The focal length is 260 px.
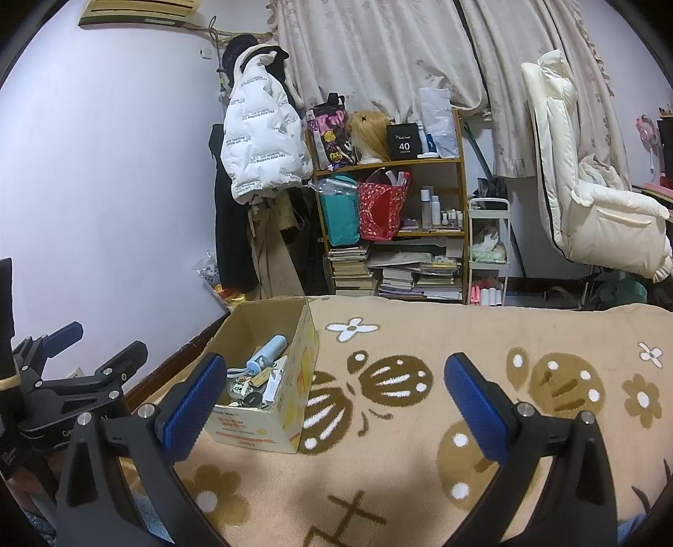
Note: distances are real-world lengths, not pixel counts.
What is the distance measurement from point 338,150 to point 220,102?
2.910 ft

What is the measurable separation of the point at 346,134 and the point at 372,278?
710 mm

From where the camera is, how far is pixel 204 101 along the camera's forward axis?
1.107 m

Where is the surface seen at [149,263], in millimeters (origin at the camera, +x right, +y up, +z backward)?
(-875, 74, -988)

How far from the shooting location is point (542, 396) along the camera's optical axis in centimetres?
26.8

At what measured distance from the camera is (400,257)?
1.221m

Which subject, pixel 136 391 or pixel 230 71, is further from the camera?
pixel 230 71

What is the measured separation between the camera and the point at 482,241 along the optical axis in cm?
104.1

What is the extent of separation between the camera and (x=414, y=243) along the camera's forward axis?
117.2 centimetres

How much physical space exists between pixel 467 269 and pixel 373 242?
470mm

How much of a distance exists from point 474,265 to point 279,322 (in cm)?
91.7

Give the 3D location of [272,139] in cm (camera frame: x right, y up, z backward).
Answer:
(-24.9, 54.0, -88.2)

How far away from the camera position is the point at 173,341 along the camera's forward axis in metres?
1.114

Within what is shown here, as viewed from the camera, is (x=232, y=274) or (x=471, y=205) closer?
(x=471, y=205)

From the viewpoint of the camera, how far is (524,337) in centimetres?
39.6

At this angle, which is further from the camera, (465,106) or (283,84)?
(283,84)

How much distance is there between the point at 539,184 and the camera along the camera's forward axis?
678mm

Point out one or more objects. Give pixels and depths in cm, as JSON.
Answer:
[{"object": "plush beige blanket", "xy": [421, 463], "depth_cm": 24.5}]
